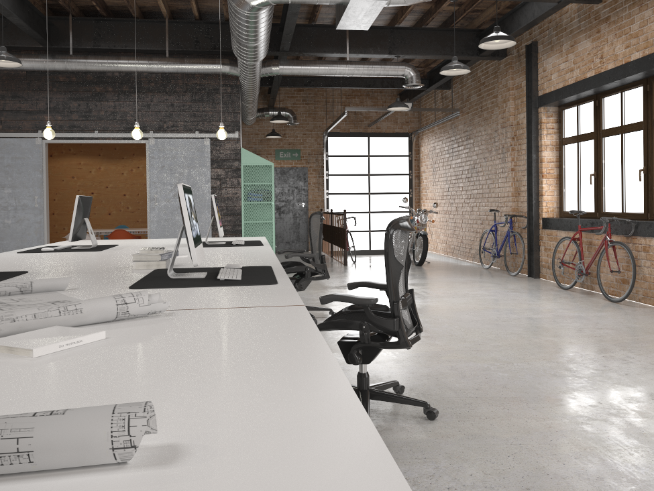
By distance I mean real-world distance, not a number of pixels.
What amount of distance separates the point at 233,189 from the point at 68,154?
6.47m

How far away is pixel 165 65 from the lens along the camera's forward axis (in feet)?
28.4

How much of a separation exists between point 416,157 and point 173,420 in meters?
14.4

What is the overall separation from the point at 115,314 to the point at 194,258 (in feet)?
3.28

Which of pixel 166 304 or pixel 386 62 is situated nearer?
pixel 166 304

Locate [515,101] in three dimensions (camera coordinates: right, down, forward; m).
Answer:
(3.06, -2.34, 9.52)

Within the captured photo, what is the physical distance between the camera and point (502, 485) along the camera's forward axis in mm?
2451

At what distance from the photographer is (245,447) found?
0.94 meters

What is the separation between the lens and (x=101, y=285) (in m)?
2.89

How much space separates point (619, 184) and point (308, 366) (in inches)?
280

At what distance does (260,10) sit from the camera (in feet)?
18.3

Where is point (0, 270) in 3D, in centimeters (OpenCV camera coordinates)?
(-199, 15, 365)

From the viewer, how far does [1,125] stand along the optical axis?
9.01 meters

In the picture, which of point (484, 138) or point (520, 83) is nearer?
point (520, 83)

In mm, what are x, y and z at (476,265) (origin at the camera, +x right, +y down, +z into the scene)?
(2789, 365, 11094)

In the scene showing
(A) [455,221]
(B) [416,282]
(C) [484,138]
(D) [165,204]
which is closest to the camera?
(B) [416,282]

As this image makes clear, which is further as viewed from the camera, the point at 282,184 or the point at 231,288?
the point at 282,184

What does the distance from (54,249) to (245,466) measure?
5.02 meters

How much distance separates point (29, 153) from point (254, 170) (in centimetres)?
345

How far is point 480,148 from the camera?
11.0 metres

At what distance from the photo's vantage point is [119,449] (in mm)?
861

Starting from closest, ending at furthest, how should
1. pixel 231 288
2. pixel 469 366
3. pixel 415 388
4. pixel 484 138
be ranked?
pixel 231 288
pixel 415 388
pixel 469 366
pixel 484 138

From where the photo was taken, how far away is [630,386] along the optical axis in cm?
371
